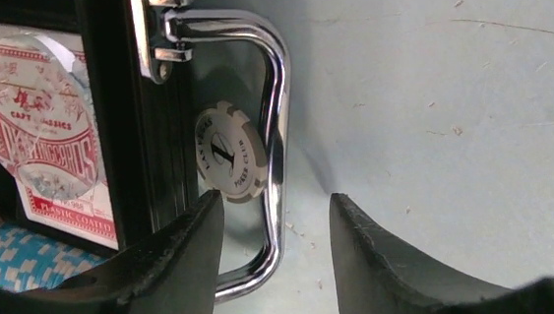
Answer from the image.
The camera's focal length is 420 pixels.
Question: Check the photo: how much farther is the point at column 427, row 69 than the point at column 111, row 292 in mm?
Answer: Roughly 59 millimetres

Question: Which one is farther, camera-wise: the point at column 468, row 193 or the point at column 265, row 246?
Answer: The point at column 265, row 246

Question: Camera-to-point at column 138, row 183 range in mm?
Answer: Roughly 141 millimetres

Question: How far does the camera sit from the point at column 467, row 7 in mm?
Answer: Roughly 114 millimetres

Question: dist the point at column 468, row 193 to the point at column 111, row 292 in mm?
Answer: Roughly 112 millimetres

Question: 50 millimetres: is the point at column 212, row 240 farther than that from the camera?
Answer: Yes

